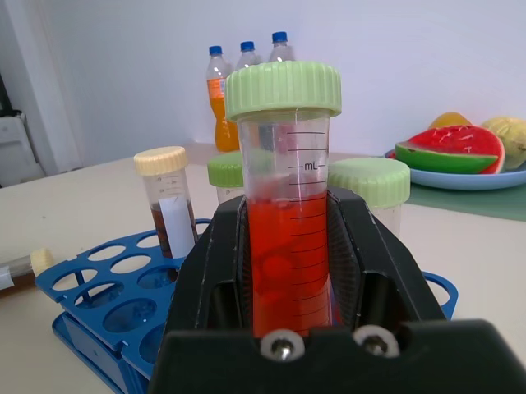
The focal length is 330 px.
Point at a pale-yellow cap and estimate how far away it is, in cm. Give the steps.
Location: (159, 160)
Opposite edges: (136, 166), (186, 155)
Size in pixels = √((186 − 136)² + (166 − 155)²) = 51 px
Real size ≈ 3.1 cm
Distance from the camera = focal length × real size / size in pixels = 330 × 3.1 / 51 = 20.1 cm
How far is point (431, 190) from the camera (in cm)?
42.1
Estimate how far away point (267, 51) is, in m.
0.687
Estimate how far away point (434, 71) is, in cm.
51.0
